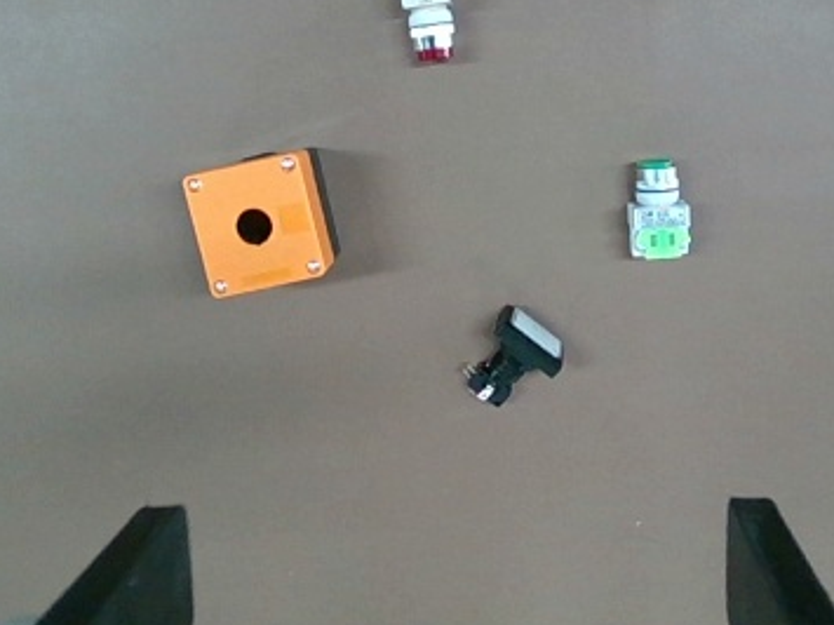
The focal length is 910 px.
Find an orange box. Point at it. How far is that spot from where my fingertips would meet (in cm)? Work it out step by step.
Where the fingertips would meet: pixel (464, 523), depth ≈ 16.4 cm
Orange box: pixel (261, 214), depth ≈ 55.4 cm
Forward = object depth − fingertip depth = 55.4 − 16.4 = 39.0 cm
Right of the fingertips ≈ -14.8 cm
Down from the fingertips ≈ -4.1 cm
Straight-line distance = √(forward² + right² + down²) = √(39.0² + (-14.8)² + (-4.1)²) = 41.9 cm
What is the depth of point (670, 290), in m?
0.63
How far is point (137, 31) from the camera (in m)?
0.59
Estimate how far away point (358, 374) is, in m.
0.62
